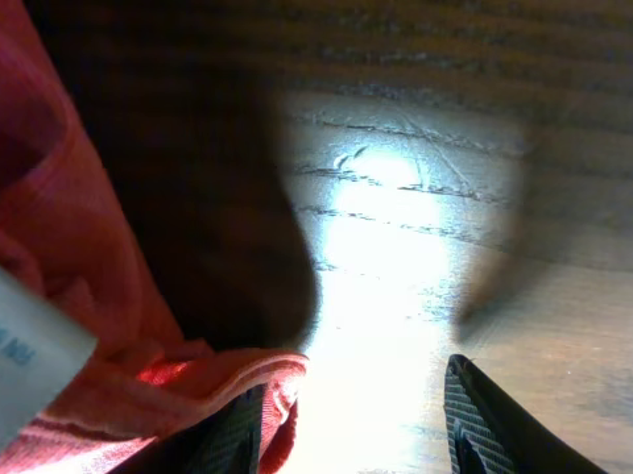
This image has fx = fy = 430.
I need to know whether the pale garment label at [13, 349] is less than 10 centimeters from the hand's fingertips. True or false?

true

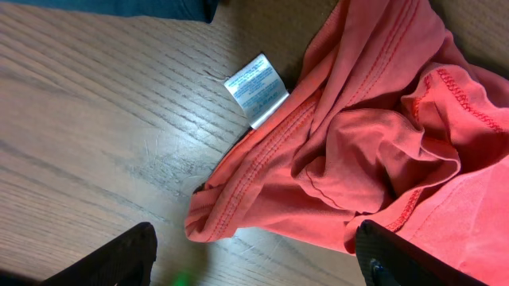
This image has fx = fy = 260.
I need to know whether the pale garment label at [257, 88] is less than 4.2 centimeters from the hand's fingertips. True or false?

false

